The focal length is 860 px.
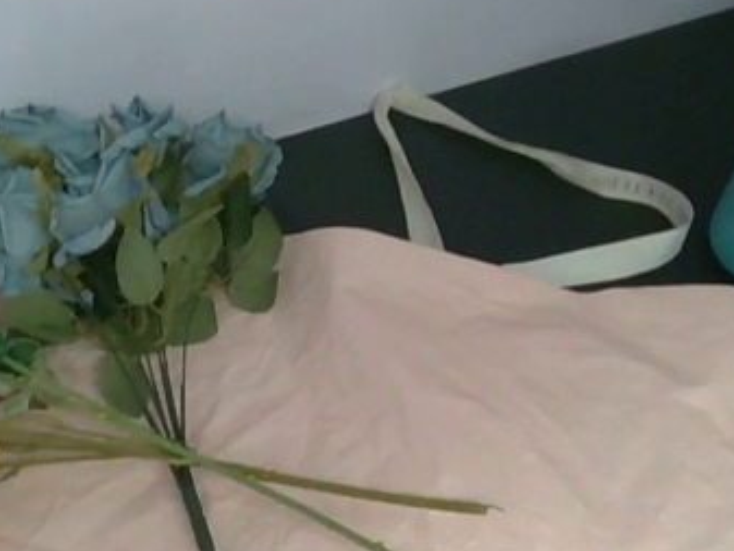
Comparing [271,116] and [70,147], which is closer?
[70,147]

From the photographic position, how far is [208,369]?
541 mm

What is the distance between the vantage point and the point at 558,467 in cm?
48.1

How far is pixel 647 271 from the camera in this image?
601mm

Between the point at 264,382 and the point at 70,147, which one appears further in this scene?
the point at 70,147

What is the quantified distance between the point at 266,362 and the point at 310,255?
0.084 m

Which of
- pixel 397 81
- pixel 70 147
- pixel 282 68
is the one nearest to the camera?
pixel 70 147

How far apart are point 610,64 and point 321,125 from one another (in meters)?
0.255

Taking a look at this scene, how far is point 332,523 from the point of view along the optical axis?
1.494ft

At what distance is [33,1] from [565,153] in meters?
0.401

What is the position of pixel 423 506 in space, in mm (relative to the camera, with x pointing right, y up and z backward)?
(31, -126, -463)

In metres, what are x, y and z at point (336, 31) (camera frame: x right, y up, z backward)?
(-0.025, 0.182, -0.661)

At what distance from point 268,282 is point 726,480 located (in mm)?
301

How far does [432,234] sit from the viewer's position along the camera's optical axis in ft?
2.037

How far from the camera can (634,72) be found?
2.482ft

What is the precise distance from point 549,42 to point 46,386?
508 mm

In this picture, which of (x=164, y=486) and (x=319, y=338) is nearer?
(x=164, y=486)

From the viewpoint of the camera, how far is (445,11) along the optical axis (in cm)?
69.2

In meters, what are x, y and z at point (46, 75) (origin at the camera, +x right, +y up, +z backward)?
(-0.221, 0.138, -0.581)

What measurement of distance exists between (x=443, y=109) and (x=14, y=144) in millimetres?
335

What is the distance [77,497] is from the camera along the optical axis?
1.552ft

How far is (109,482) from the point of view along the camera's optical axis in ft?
1.580

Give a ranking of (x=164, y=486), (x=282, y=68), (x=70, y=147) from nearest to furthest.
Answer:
(x=164, y=486)
(x=70, y=147)
(x=282, y=68)
